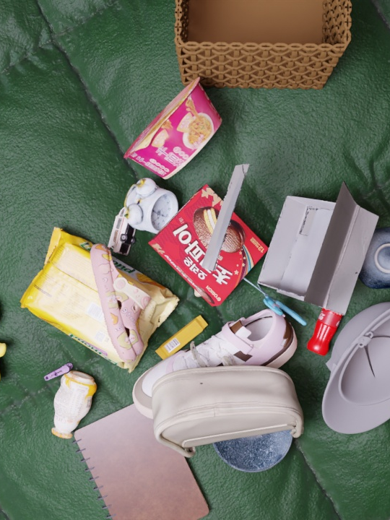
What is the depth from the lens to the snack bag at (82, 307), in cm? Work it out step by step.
Opposite edges: (51, 234), (173, 310)
Real span parallel to the image plane ≈ 24.5 cm
Span in the image = √((173 - 51)² + (310 - 234)²) = 144 px
Focal length ≈ 660 px
Distance from the camera = focal length × real span / span in the image = 660 × 24.5 / 144 = 112.3 cm
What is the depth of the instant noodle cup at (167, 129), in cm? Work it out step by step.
Opposite edges: (199, 79), (125, 158)
Real span parallel to the image plane ≈ 17.8 cm
Span in the image = √((199 - 125)² + (158 - 79)²) = 108 px
Distance from the camera = focal length × real span / span in the image = 660 × 17.8 / 108 = 108.8 cm
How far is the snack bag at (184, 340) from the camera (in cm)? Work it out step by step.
Opposite edges: (159, 356), (205, 320)
Real span parallel to the image plane ≈ 10.1 cm
Span in the image = √((205 - 159)² + (356 - 320)²) = 58 px
Distance from the camera = focal length × real span / span in the image = 660 × 10.1 / 58 = 114.9 cm
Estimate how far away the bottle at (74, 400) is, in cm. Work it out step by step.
Opposite edges: (82, 372), (60, 437)
Real span parallel to the image plane ≈ 11.8 cm
Span in the image = √((82 - 60)² + (437 - 372)²) = 69 px
Distance from the camera = focal length × real span / span in the image = 660 × 11.8 / 69 = 112.9 cm
